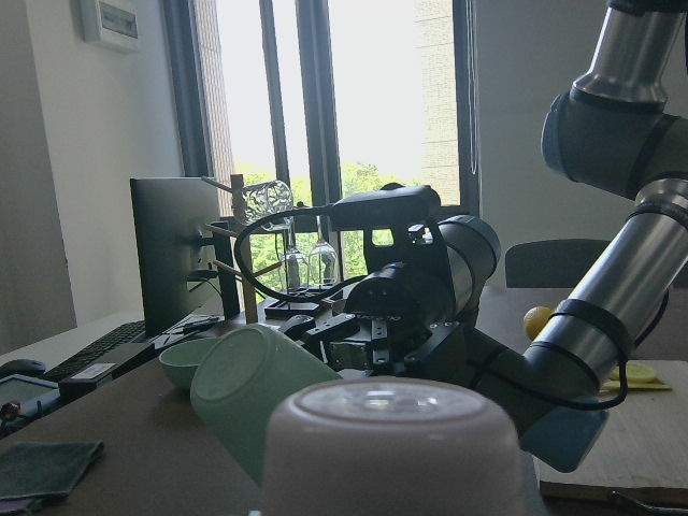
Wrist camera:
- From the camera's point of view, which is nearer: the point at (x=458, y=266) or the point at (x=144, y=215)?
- The point at (x=458, y=266).
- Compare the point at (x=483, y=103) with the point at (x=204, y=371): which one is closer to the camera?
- The point at (x=204, y=371).
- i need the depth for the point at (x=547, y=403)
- Around 39.3 centimeters.
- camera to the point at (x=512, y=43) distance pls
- Around 219.8 centimeters.
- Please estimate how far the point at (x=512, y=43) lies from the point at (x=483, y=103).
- Around 27.5 centimeters.
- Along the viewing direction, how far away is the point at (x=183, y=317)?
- Around 117.6 centimeters.
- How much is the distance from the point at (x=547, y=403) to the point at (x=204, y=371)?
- Around 26.9 centimeters.
